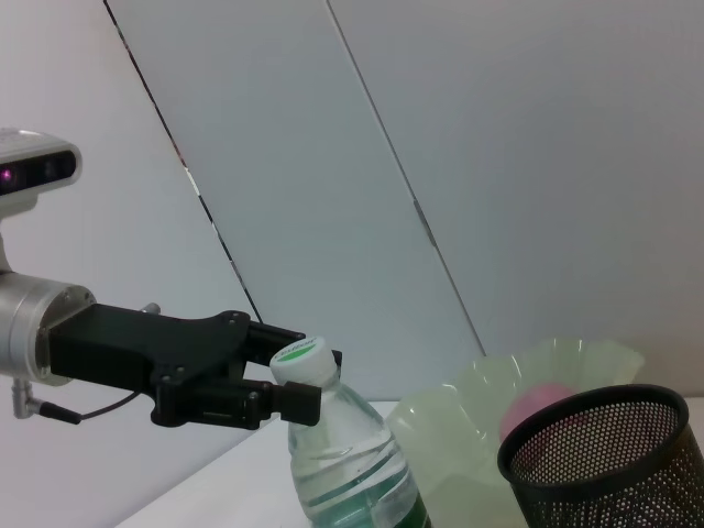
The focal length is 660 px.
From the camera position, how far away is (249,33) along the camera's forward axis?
0.676m

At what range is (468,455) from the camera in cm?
53.2

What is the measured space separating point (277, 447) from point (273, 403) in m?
0.489

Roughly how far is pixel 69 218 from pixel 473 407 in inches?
21.40

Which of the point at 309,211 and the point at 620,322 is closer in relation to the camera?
the point at 620,322

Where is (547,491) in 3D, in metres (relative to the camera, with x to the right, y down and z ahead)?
(0.071, 0.085, 0.253)

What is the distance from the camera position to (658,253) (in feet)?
1.492

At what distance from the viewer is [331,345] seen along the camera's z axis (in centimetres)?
81.6

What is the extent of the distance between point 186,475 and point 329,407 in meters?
0.578

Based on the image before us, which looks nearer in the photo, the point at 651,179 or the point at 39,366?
the point at 39,366

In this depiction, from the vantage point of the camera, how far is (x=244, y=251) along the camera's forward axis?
87.8 cm

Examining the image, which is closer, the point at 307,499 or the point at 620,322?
the point at 307,499

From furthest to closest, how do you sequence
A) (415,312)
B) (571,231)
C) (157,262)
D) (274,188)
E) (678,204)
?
1. (157,262)
2. (274,188)
3. (415,312)
4. (571,231)
5. (678,204)

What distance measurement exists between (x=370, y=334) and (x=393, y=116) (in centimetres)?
26.8

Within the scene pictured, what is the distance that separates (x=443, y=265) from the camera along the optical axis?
0.609m

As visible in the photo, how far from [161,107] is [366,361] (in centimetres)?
43.1

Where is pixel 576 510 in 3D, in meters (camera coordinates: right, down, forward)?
(0.080, 0.091, 0.249)

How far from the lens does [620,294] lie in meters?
0.489

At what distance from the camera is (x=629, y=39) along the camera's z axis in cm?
40.9

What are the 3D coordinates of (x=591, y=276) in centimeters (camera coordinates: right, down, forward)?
(17.3, 0.8, 50.0)

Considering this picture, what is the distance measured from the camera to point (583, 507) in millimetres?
247

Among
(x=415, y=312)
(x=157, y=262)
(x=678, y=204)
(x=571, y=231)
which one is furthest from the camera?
(x=157, y=262)

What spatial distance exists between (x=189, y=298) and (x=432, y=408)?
0.440 meters
